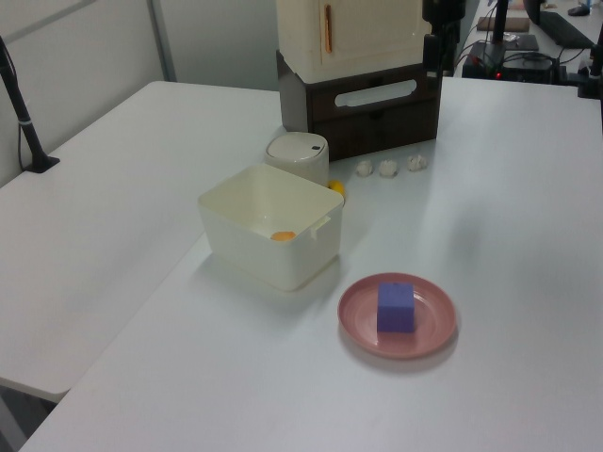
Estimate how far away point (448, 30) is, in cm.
103.4
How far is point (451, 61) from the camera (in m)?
1.114
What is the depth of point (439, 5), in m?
0.985
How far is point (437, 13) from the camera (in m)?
0.993
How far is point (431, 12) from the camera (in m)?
0.998
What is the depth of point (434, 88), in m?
1.061
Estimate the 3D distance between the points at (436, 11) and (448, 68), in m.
0.156
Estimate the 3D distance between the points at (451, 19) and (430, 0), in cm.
5.0
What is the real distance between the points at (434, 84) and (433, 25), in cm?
10.2
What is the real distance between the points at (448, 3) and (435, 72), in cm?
11.7
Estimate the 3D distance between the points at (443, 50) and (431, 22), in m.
0.053
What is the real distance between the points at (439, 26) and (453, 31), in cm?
5.2
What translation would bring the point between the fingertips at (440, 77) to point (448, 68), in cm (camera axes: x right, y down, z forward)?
2.3, -2.5, 2.7
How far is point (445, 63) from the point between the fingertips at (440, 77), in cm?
4.5
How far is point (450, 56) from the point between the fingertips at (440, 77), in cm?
5.1
